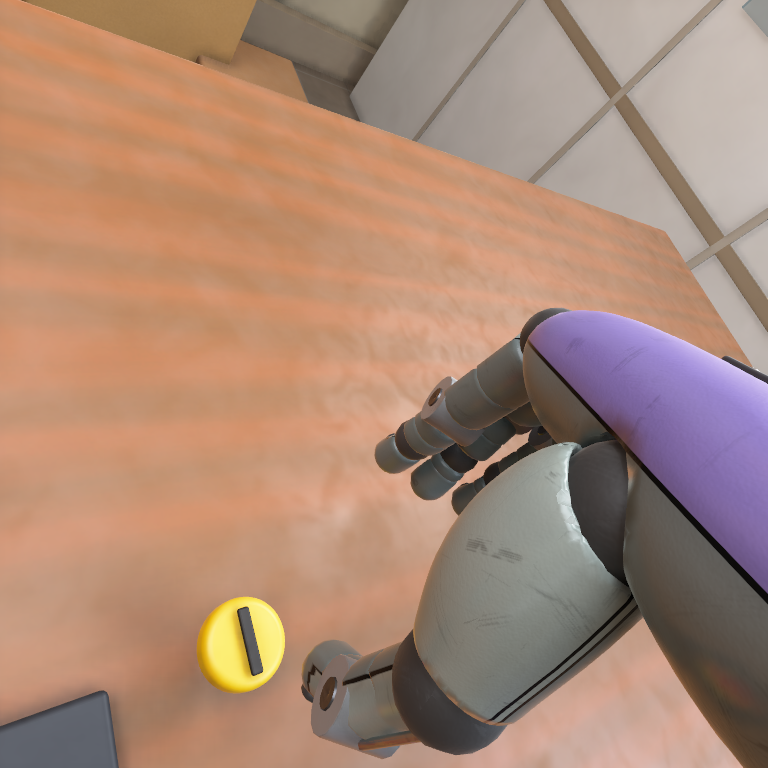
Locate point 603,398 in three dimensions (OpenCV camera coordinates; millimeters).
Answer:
(35, 2, 87)

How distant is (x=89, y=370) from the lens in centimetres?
28.5

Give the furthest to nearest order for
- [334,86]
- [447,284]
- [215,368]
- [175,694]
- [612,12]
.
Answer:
[334,86], [612,12], [447,284], [215,368], [175,694]

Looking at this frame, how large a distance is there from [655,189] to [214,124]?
1.486 m

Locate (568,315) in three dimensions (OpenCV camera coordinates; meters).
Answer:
(0.040, -0.015, 0.118)

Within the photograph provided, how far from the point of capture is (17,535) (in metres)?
0.233

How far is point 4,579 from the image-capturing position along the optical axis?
22.3cm

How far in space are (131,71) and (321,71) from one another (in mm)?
2516

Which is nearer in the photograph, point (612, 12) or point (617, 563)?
point (617, 563)

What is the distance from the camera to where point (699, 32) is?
4.798 feet

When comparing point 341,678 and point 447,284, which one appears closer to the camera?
point 341,678

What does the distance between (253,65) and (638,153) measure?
117.2 centimetres

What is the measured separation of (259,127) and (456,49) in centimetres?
199.4

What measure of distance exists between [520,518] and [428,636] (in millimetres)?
28

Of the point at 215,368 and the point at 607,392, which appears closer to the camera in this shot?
the point at 607,392

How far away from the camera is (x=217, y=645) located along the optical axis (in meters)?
0.215

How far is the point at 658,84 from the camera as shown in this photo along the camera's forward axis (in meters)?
1.546

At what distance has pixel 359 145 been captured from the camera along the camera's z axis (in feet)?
1.829

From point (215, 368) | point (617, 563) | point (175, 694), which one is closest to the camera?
point (617, 563)

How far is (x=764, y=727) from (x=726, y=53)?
1.838m

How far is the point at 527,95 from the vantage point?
1874 mm

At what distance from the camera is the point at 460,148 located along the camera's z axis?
2110 millimetres

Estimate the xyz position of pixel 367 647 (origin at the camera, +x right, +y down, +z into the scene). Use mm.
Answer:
(-9, 144, 299)
